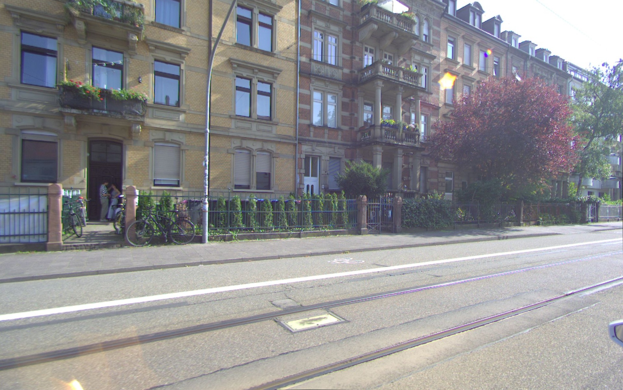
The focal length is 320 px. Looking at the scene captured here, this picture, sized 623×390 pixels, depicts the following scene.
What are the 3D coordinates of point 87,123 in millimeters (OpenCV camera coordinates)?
(-9478, -2963, 13383)

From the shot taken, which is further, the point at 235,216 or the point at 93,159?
the point at 93,159

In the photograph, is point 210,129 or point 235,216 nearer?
point 235,216

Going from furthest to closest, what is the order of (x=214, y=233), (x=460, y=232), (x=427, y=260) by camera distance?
(x=460, y=232) > (x=214, y=233) > (x=427, y=260)

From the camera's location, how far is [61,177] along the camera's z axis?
12936mm

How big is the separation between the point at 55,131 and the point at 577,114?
4056 centimetres

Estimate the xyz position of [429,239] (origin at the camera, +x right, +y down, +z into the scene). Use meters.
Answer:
(4.26, 1.49, 11.83)

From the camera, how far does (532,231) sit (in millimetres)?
15763

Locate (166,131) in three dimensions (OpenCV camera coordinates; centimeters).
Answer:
(-686, -293, 1486)

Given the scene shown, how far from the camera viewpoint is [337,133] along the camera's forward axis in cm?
1996

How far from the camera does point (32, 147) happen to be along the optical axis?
16.1 metres

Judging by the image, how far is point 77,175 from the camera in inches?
520

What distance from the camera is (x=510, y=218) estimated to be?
19.5 metres

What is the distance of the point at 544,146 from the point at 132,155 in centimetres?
2018

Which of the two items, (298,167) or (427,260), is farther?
(298,167)

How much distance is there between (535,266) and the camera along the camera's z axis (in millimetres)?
7227

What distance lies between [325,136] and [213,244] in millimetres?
11886

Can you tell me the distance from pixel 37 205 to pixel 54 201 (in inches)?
15.3

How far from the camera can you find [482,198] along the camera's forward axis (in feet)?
58.3

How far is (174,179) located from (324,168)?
27.9 feet

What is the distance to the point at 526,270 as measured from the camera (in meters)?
6.80

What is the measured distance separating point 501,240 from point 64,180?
17.4 m

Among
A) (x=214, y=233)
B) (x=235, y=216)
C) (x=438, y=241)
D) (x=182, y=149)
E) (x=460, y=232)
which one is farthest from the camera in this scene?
(x=182, y=149)
